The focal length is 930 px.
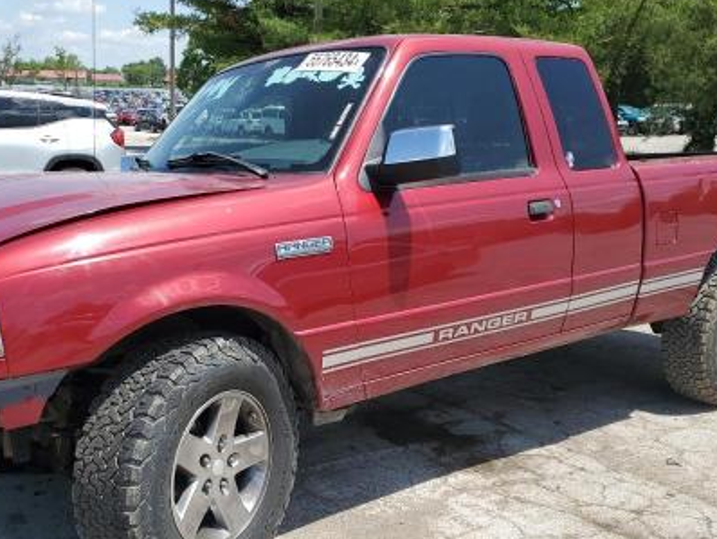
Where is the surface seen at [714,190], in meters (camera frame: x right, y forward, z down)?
(1.89, 5.07, -0.42)

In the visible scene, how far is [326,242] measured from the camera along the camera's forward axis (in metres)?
3.33

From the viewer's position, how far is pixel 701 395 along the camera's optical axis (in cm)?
527

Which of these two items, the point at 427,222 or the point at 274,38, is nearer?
the point at 427,222

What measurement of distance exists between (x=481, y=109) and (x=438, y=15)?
1677cm

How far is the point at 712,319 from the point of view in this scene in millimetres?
5133

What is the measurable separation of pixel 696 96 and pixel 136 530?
2524 centimetres

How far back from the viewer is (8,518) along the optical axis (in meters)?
3.75

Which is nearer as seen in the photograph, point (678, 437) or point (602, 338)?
point (678, 437)

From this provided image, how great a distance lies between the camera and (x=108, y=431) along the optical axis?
112 inches

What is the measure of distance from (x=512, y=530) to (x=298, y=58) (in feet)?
7.27

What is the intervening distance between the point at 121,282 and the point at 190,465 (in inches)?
26.6

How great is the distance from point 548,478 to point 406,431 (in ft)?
2.85

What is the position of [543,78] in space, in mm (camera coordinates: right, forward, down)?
(862, 4462, -890)

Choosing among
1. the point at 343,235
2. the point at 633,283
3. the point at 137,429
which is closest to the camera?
the point at 137,429

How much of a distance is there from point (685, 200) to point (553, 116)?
983 millimetres

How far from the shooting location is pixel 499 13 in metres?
20.6

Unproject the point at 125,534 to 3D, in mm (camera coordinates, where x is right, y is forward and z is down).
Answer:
(-717, 2802, 813)

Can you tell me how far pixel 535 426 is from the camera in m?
5.01

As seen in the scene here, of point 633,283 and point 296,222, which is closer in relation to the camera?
point 296,222

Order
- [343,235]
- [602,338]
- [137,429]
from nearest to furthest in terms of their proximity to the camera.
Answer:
[137,429], [343,235], [602,338]

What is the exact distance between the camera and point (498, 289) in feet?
13.1

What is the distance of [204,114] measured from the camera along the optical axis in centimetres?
437
